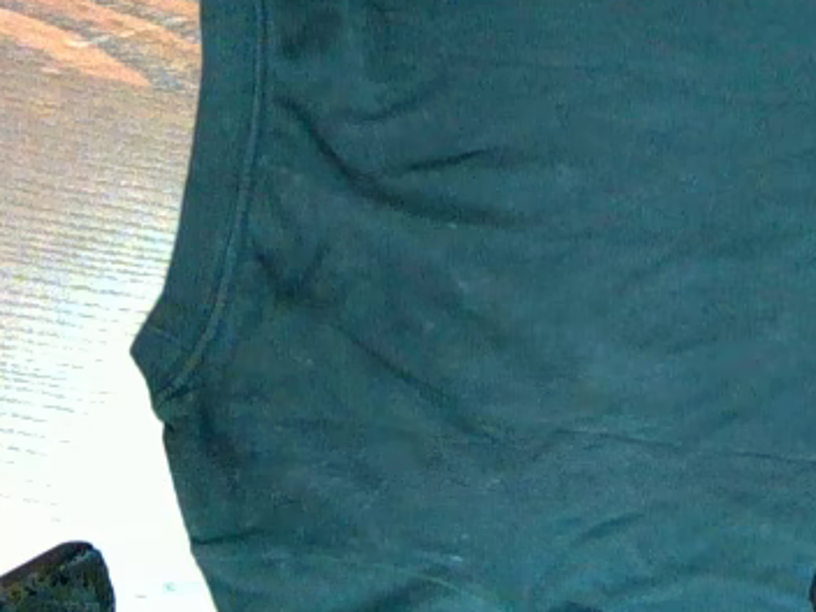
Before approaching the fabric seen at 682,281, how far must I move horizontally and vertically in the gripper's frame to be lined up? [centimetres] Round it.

right by 9; down by 5

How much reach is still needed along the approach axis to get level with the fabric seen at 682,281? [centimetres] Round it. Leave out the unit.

21

